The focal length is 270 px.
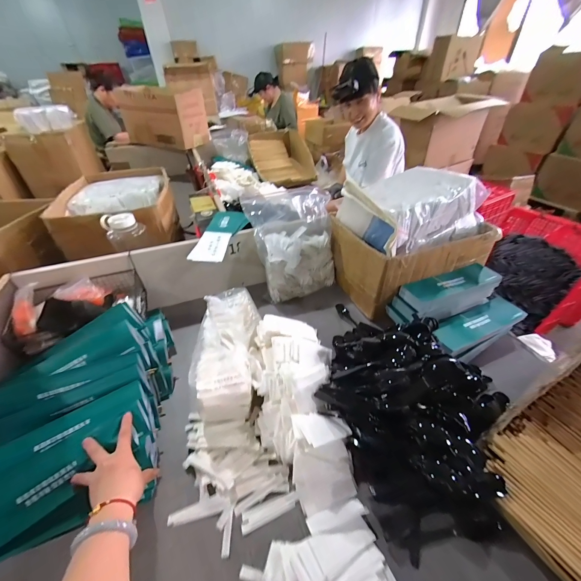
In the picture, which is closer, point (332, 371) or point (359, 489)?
point (359, 489)

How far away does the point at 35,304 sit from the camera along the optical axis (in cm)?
64.2

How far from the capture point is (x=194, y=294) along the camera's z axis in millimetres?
853

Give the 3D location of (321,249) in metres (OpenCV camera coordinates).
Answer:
(0.096, -0.126, 0.825)

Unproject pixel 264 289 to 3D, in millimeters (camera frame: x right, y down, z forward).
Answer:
(-85, -4, 872)

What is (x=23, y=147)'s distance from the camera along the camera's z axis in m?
1.280

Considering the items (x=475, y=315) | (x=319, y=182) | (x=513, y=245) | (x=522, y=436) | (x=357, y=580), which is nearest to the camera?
(x=357, y=580)

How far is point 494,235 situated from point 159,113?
69.25 inches

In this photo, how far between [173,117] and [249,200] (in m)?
1.177

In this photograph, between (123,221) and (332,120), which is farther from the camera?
(332,120)

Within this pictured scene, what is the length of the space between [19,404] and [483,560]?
32.46 inches

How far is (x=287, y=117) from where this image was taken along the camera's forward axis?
2525 millimetres

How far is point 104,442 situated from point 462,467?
58.9cm

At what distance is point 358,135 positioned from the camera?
1.312 m

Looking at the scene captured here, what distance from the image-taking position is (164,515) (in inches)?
17.42

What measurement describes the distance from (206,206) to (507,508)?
1.082m

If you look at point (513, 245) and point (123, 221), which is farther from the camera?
point (513, 245)

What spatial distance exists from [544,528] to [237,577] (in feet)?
1.444

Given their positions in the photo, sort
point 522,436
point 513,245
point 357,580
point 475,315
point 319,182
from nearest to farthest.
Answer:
1. point 357,580
2. point 522,436
3. point 475,315
4. point 513,245
5. point 319,182

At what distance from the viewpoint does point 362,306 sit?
0.793 meters

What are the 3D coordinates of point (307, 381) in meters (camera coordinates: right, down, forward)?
(0.032, 0.173, 0.513)

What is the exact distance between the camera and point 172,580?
38.9cm

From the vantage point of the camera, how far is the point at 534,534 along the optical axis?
377mm
